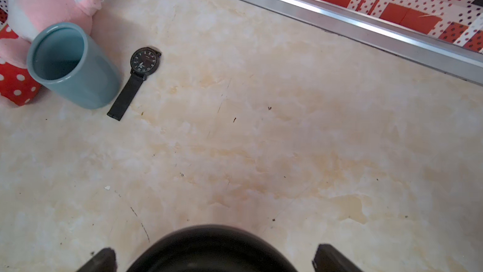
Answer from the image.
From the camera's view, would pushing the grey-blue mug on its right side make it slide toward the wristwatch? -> no
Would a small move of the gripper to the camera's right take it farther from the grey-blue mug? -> yes
